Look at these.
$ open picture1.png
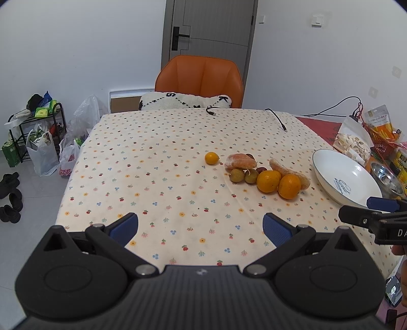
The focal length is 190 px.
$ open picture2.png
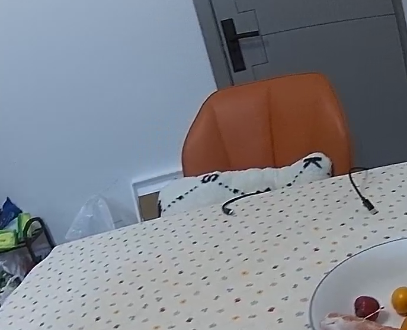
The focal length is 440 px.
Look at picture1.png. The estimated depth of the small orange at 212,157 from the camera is 35.5 cm.
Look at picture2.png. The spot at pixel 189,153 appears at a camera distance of 121.6 cm.
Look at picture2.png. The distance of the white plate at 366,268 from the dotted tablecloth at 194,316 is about 18.6 cm.
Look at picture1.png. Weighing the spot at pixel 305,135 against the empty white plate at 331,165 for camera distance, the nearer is the empty white plate at 331,165.
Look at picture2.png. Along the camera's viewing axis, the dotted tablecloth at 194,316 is 44.8 cm out.
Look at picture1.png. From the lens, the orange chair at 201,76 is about 96.5 cm away.
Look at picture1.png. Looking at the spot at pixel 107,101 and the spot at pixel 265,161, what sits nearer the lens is the spot at pixel 265,161.
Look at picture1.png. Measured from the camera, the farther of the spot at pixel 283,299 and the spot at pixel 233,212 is the spot at pixel 233,212.
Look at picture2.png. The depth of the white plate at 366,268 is 39.2 cm.
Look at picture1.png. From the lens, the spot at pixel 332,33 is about 71.6 cm away.
